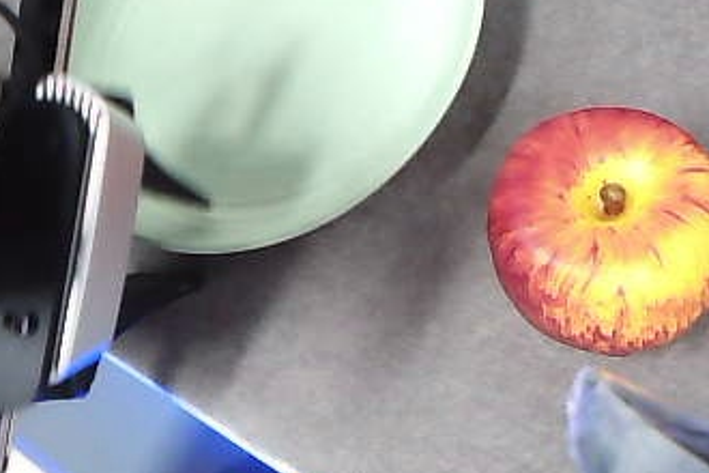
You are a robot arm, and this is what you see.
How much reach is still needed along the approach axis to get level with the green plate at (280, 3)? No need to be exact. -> ~318 mm
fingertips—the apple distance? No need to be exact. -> ~181 mm
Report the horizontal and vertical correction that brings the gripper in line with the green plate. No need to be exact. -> Right 16 mm / up 2 mm
